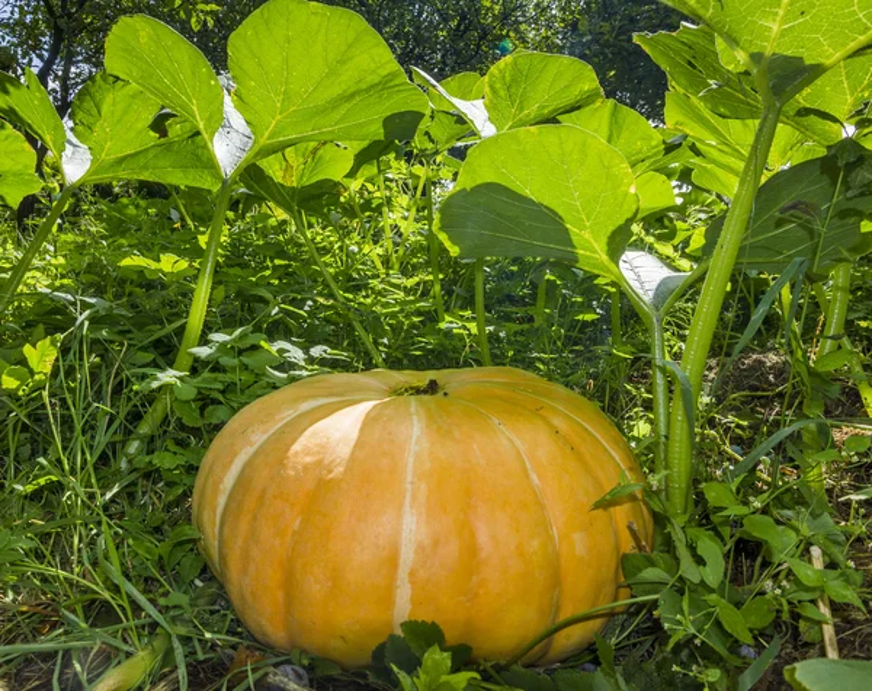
Q1. I'm trying to tell which is farther from the camera, the spot at pixel x=130, y=463 or the large pumpkin at x=416, y=511. Return JSON.
A1. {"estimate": "spot at pixel x=130, y=463"}

Q2. I'm trying to tell which is farther from the camera, the green stem at x=712, y=313 or the spot at pixel x=275, y=134. Return JSON.
A2. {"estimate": "spot at pixel x=275, y=134"}

Q3. please estimate depth for the large green leaf at x=542, y=198
Report lengths in cm. Return JSON.
A3. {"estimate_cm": 128.2}

